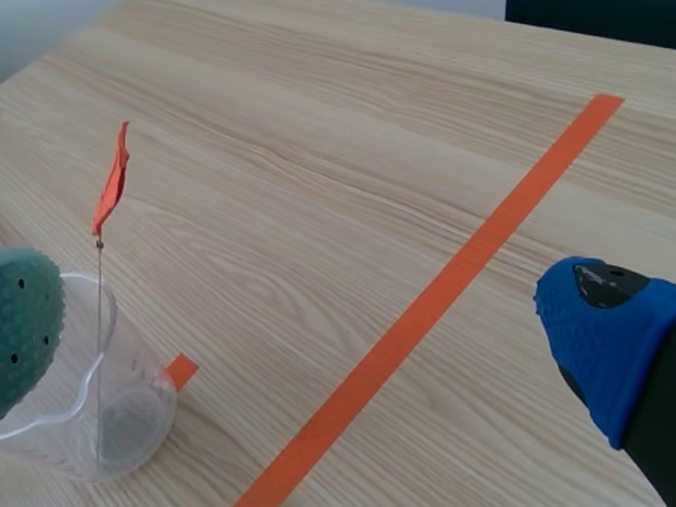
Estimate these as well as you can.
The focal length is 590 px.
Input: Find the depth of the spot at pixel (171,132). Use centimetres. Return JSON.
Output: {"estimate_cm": 54.6}
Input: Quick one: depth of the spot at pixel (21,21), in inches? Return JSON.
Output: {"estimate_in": 41.6}
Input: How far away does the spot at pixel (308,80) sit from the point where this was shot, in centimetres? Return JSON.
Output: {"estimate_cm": 53.4}
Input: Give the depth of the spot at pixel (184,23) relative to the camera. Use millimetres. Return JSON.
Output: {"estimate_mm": 688}
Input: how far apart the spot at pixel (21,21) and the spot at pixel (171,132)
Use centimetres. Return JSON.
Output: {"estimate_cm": 71.9}
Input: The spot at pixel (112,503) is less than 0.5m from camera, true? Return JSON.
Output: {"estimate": true}
